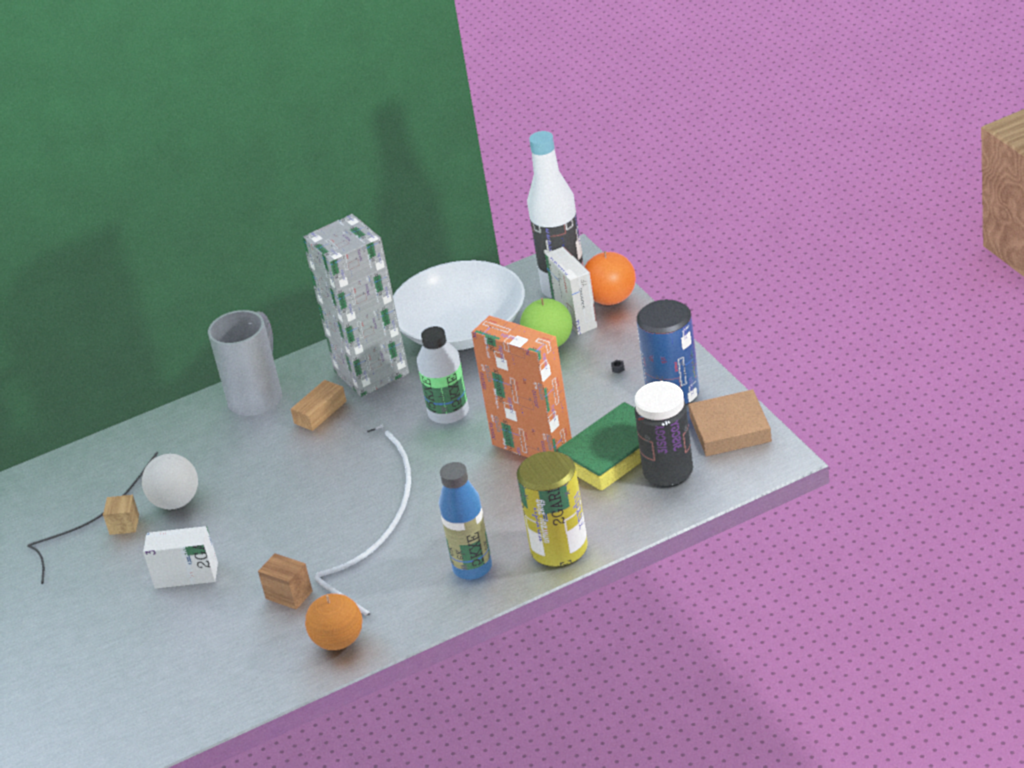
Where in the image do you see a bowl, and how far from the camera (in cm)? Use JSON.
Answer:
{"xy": [457, 299], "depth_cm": 300.3}

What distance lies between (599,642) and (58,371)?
0.897 m

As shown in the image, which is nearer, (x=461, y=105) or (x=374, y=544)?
(x=374, y=544)

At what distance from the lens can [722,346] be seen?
3.964m

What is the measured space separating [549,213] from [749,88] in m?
1.816

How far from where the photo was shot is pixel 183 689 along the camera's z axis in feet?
8.228

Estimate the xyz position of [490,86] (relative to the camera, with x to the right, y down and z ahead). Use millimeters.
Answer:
(-45, -623, 4773)

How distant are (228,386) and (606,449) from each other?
50.4 centimetres

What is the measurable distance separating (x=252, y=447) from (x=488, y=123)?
6.387ft

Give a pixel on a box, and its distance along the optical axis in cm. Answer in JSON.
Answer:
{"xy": [571, 288], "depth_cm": 287.3}

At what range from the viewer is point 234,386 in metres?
2.855

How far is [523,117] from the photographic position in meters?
4.657

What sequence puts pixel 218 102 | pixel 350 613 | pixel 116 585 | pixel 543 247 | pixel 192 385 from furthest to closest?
pixel 192 385 → pixel 218 102 → pixel 543 247 → pixel 116 585 → pixel 350 613

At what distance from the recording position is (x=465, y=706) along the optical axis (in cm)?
336.7

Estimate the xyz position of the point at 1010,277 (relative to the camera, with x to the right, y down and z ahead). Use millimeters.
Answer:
(875, -187, 4005)

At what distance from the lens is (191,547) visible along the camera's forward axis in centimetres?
260.7

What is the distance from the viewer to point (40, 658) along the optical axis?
258.0 cm

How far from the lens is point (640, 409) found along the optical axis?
260.3 cm

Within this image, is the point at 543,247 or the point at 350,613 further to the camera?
the point at 543,247
